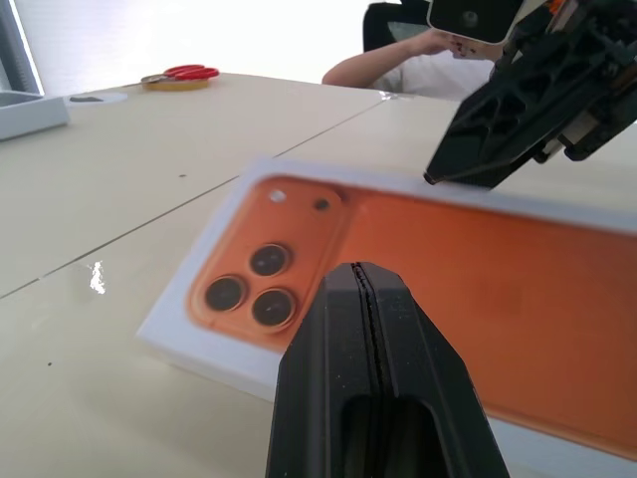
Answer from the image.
[request] Which is at less depth: point (613, 436) or point (24, 41)?
[reply] point (613, 436)
[request] Which is at less depth: point (69, 24) or point (279, 154)?
[reply] point (279, 154)
[request] Estimate the real-world distance between point (613, 436) and point (239, 379). Round it. Write numbers in words.
[reply] four inches
[request] Depth of point (520, 224) from the viewer? Round it. Write numbers in words.
[reply] five inches
[request] does point (290, 312) sit further than 6.8 inches away from the lens
(Y/N)
[reply] N
